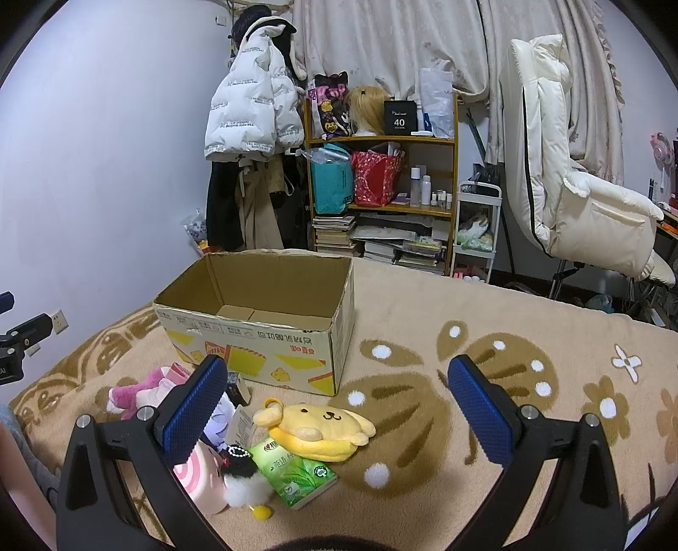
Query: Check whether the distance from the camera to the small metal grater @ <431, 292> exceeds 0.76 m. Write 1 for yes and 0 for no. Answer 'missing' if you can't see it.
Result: missing
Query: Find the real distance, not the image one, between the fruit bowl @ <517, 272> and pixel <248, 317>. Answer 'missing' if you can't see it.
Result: missing
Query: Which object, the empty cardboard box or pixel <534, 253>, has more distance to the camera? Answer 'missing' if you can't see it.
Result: Pixel <534, 253>
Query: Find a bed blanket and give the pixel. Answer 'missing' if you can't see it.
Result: <424, 304>
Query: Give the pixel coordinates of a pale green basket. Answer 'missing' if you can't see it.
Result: missing
